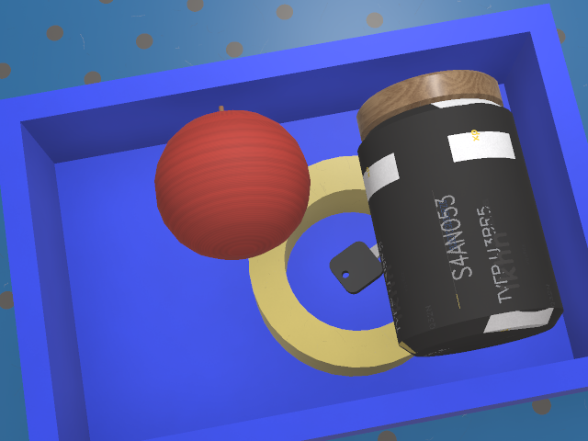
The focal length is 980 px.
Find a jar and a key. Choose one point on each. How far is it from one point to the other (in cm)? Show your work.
Jar: pixel (455, 215), depth ≈ 43.9 cm
Key: pixel (357, 266), depth ≈ 51.4 cm
Difference across the image ≈ 4.7 cm
Depth difference = 51.4 - 43.9 = 7.5 cm
Distance = √(difference across the image² + depth difference²) = √(4.7² + 7.5²) = 8.9 cm
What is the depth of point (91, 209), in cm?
57.4
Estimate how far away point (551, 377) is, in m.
0.475
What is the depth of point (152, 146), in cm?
58.3
